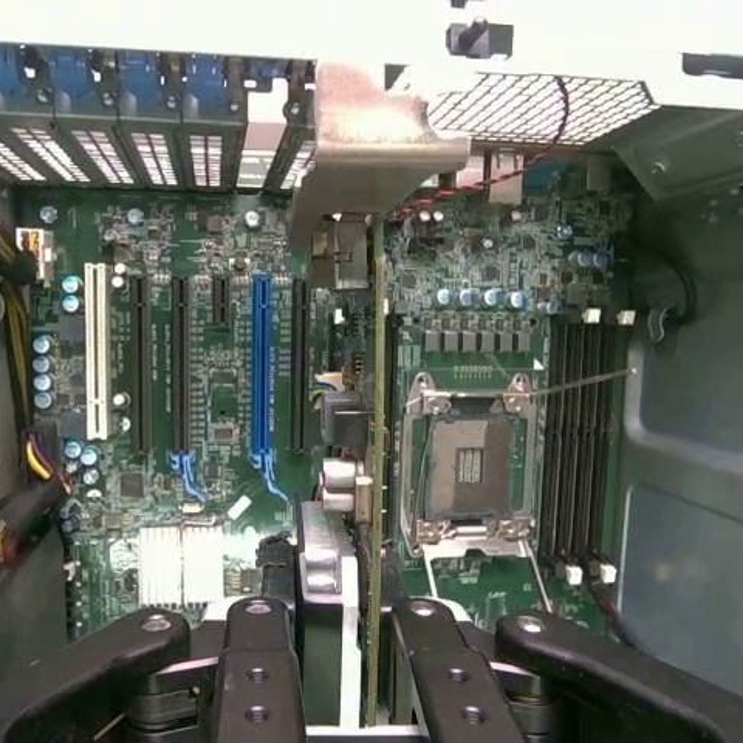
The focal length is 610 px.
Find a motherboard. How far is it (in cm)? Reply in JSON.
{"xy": [205, 372], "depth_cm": 31.5}
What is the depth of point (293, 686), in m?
0.080
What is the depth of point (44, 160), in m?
0.246
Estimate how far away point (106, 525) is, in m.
0.314
